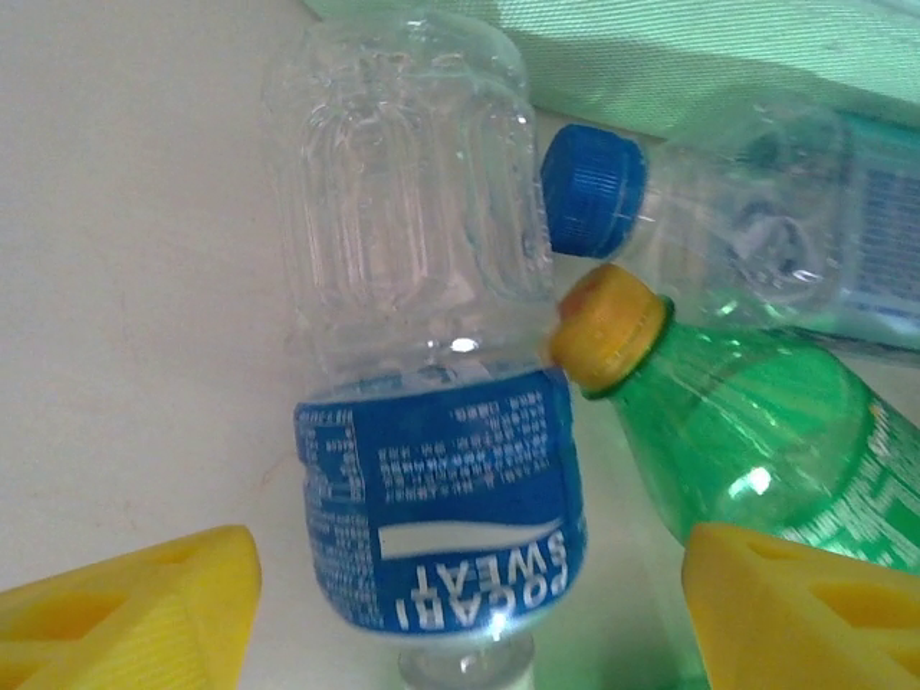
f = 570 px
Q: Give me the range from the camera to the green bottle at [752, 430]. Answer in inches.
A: The green bottle at [752, 430] appears at a camera distance of 5.1in.
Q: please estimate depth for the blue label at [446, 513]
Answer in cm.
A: The range from the camera to the blue label at [446, 513] is 10.4cm.
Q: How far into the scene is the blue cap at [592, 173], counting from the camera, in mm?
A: In camera coordinates, the blue cap at [592, 173] has a depth of 133mm.
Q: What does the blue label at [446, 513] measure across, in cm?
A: From the image, the width of the blue label at [446, 513] is estimated at 5.7cm.
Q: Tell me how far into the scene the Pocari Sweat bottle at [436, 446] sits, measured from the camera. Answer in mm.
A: The distance from the camera to the Pocari Sweat bottle at [436, 446] is 105mm.
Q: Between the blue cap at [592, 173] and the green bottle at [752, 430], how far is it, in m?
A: The segment joining the green bottle at [752, 430] and the blue cap at [592, 173] has a length of 0.070m.
